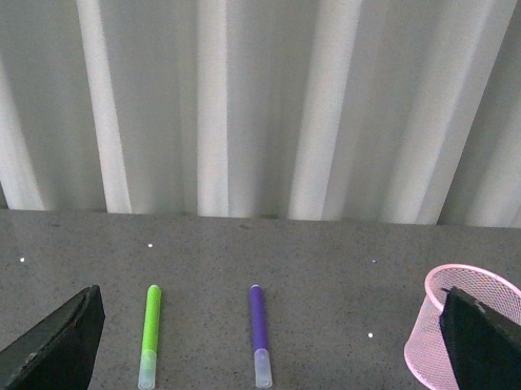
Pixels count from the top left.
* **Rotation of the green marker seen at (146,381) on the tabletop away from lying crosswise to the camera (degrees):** 81
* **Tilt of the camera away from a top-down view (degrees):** 62
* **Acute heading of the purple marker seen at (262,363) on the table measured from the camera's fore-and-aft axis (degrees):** 6
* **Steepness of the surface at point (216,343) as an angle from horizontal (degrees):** 0
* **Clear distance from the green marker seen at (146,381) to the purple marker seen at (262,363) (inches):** 4
